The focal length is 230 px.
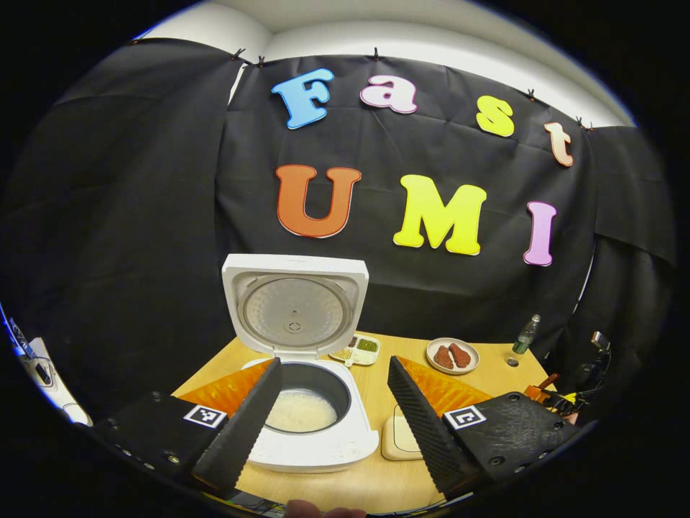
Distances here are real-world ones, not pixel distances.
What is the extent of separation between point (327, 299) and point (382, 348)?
0.427 metres

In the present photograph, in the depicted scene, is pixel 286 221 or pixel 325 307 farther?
pixel 286 221

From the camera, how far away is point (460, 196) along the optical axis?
0.713 meters

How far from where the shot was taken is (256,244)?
2.753ft

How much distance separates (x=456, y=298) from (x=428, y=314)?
0.127 m

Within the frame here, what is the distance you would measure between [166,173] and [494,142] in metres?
1.174

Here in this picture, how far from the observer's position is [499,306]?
75.3cm

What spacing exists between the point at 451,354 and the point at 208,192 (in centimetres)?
108.3

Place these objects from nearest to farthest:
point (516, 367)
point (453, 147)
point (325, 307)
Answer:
point (325, 307) → point (516, 367) → point (453, 147)

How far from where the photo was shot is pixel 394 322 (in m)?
0.841

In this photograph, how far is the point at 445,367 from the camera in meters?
0.550

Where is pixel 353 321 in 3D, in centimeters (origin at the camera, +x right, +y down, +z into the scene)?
(1.6, 12.6, 39.4)

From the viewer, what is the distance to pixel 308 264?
1.089 ft

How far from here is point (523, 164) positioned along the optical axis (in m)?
0.608

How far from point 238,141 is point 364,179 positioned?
1.743 feet

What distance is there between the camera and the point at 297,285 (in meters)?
0.341

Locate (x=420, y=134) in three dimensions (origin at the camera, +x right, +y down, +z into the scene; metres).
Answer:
(0.272, -0.510, 0.678)

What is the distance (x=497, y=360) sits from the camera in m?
0.572

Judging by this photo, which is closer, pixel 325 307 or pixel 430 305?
pixel 325 307

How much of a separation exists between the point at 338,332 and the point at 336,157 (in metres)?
0.660

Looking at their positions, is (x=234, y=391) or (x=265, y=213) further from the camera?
(x=265, y=213)

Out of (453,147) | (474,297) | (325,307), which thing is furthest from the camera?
(474,297)

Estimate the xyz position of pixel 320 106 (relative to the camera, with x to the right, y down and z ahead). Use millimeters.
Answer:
(-93, -668, 695)
